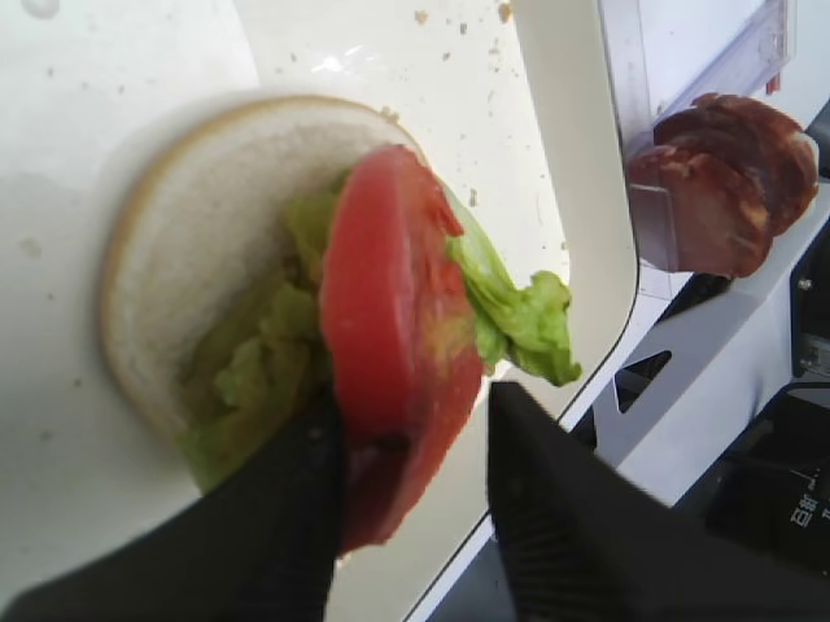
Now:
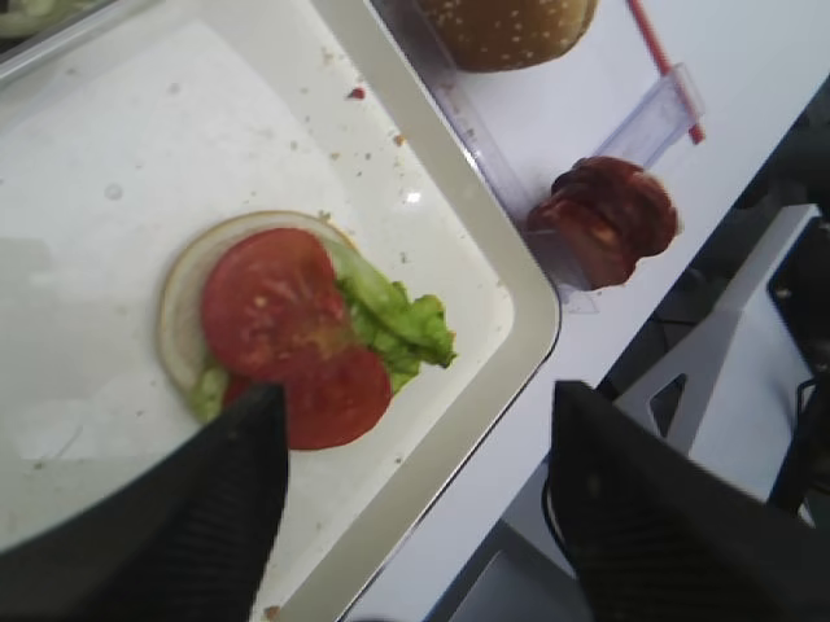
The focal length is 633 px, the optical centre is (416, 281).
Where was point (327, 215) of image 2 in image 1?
[394, 117]
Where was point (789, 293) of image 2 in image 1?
[811, 285]
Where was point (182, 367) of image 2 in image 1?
[151, 363]
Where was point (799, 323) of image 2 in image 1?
[806, 316]
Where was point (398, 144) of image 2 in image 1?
[503, 18]
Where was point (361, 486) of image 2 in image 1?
hidden
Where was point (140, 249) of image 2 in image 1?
[84, 128]
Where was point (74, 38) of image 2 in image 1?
out of view
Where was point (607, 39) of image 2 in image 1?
out of view
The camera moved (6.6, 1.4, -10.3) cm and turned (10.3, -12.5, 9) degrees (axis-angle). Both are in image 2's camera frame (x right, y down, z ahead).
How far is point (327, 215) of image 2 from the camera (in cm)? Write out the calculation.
Same point in image 1: (394, 117)
Lens distortion: small
Without the rotation = (394, 117) rotated by (-10.3, 12.5, -9) degrees = (515, 227)
Shift in x = 515 − 327 = 188 px
Pixels from centre = 515 − 416 = 99 px
Depth = (focal length × move right − pixels from centre × move ahead) ÷ shift = (633 × 6.6 − 99 × (-10.3)) ÷ 188 = (4177.8 − (-1019.7)) ÷ 188 = 5197.5 ÷ 188 = 27.6 cm
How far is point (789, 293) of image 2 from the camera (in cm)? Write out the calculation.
Same point in image 1: (811, 285)
Lens distortion: small
Without the rotation = (811, 285) rotated by (-10.3, 12.5, -9) degrees = (1047, 325)
Shift in x = 1047 − 789 = 258 px
Pixels from centre = 1047 − 416 = 631 px
Depth = (focal length × move right − pixels from centre × move ahead) ÷ shift = (633 × 6.6 − 631 × (-10.3)) ÷ 258 = (4177.8 − (-6499.3)) ÷ 258 = 10677.1 ÷ 258 = 41.4 cm
